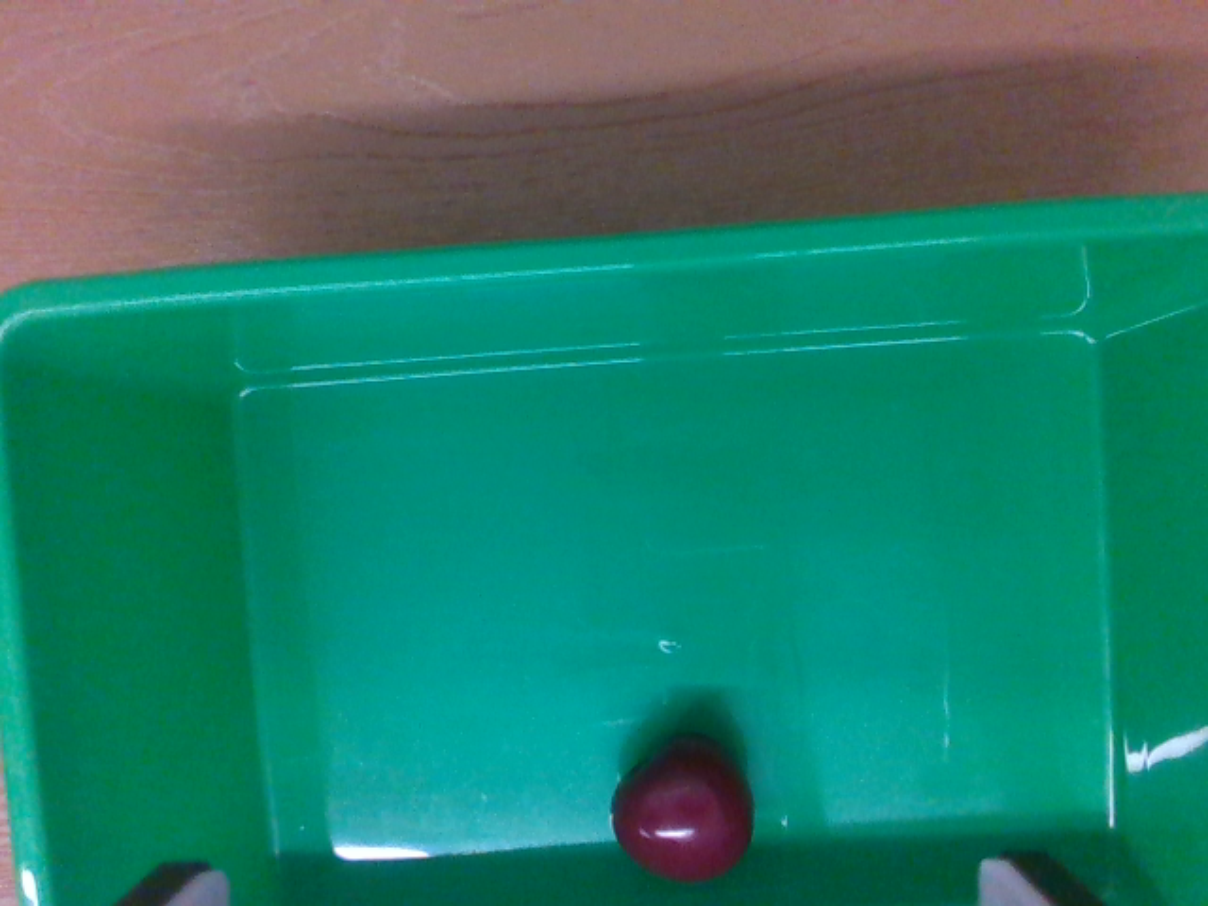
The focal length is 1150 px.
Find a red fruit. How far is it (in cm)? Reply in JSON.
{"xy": [682, 810], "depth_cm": 42.2}
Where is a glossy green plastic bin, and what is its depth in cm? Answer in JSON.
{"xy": [384, 542], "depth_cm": 46.9}
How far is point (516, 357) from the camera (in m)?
0.456
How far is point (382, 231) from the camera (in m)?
0.459
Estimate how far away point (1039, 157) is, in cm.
44.0
